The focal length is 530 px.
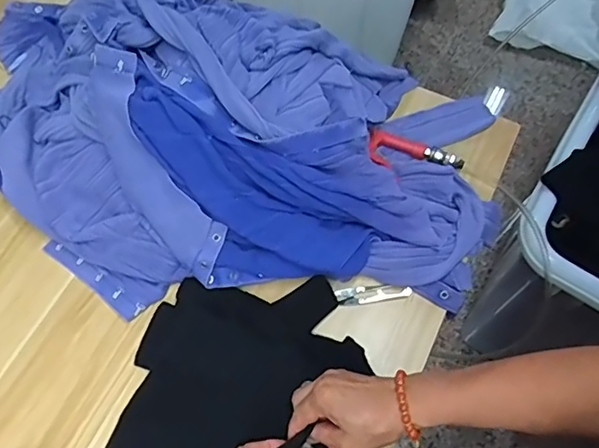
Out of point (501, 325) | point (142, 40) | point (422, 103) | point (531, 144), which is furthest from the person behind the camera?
point (531, 144)

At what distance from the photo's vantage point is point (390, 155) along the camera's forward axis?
765 millimetres

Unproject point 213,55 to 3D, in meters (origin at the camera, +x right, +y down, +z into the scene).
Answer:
(-0.101, -0.199, 0.629)

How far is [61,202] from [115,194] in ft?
0.264

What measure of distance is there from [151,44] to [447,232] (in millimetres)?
447

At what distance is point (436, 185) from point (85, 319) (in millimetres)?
491

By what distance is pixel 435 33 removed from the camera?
72.11 inches

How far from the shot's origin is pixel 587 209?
2.777 feet

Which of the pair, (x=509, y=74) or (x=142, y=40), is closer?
(x=142, y=40)

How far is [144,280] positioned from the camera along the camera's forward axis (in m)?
0.677

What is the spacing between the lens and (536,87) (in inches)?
68.39

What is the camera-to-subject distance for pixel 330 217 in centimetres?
67.0

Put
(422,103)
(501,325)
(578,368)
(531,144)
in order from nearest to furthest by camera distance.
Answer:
(578,368) → (422,103) → (501,325) → (531,144)

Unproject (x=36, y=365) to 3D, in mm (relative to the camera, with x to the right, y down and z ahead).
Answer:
(-323, 174, 657)

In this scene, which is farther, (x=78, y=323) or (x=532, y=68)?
(x=532, y=68)

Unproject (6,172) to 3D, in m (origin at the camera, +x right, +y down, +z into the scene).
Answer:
(-0.399, -0.070, 0.728)

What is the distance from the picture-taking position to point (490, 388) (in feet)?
1.457

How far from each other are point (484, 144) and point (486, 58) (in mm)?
1120

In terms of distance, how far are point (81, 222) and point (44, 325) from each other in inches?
5.42

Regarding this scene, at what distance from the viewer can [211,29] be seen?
69.0cm

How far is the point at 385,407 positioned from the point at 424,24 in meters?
1.626

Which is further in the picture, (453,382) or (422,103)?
(422,103)

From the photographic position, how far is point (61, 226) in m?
0.690
